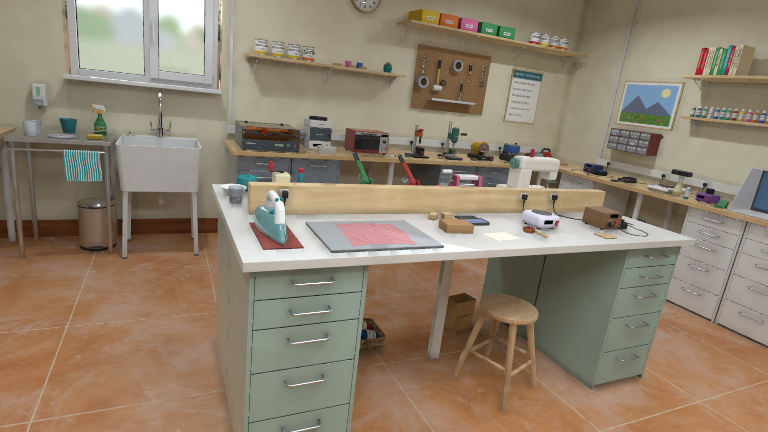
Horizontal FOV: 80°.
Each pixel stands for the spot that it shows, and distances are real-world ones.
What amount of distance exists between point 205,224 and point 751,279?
4360 millimetres

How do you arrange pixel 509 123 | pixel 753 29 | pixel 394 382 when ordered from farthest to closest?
pixel 509 123, pixel 753 29, pixel 394 382

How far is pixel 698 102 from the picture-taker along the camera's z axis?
4134mm

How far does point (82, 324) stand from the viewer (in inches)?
98.97

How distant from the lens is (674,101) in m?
4.315

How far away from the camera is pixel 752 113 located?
144.57 inches

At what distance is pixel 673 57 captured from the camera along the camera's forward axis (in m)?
4.334

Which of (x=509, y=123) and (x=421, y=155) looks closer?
(x=421, y=155)

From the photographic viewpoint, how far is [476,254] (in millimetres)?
1793

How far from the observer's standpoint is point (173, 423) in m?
1.888

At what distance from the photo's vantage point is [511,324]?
2.198 meters

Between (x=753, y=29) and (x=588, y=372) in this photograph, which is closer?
(x=588, y=372)

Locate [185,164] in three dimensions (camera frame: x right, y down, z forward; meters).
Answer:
(-1.474, -0.382, 3.387)

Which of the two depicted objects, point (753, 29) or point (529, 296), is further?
point (753, 29)

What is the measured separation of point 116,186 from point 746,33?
17.651 feet

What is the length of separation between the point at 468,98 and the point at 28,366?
4276mm

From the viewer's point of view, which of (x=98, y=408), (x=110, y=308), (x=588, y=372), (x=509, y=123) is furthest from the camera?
(x=509, y=123)

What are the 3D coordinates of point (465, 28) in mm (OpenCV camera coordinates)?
(785, -1805, 4390)

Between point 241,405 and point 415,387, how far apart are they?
0.951 meters

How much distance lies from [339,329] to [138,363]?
48.19 inches

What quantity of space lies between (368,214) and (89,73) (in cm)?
278.4

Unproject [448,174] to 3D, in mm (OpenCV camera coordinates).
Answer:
(623, -401, 4407)

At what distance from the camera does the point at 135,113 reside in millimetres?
3688
